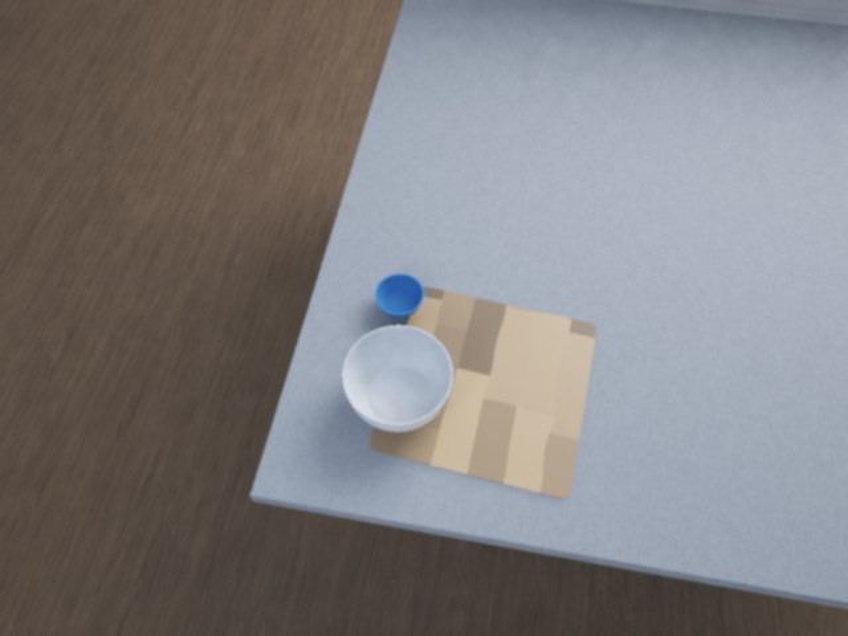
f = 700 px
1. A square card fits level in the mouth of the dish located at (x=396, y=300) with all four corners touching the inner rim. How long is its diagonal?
69 millimeters
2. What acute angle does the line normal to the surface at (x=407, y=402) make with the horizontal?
90 deg
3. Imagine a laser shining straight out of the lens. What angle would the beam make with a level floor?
59 deg
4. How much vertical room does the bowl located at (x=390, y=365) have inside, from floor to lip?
70 millimeters
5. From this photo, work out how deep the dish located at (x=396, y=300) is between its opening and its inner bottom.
29 millimeters
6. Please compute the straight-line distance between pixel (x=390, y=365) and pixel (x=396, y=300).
114 millimeters
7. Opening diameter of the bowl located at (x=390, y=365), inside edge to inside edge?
143 millimeters
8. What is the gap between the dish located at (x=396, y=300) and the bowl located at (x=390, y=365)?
48 millimeters
